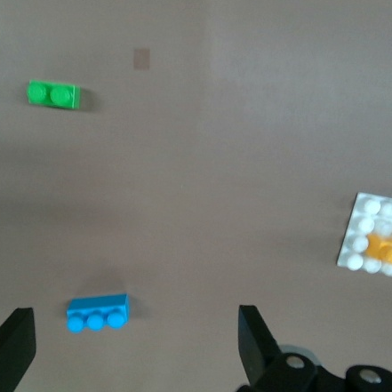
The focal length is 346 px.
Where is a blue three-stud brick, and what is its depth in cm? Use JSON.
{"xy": [97, 311], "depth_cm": 54.6}
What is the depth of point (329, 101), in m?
0.523
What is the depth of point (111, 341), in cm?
60.3
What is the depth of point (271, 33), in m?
0.502
